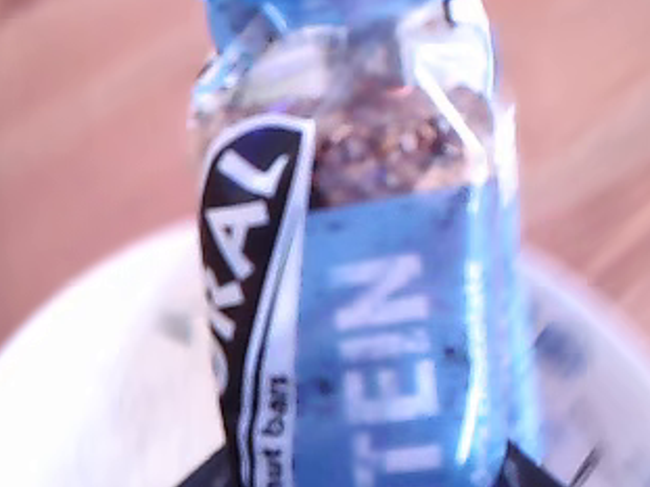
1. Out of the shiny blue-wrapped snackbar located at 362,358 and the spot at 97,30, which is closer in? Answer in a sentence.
The shiny blue-wrapped snackbar located at 362,358 is the nearer one.
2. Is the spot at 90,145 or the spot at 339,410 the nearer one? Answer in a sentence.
The spot at 339,410 is nearer the lens.
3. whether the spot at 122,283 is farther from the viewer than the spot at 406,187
Yep.
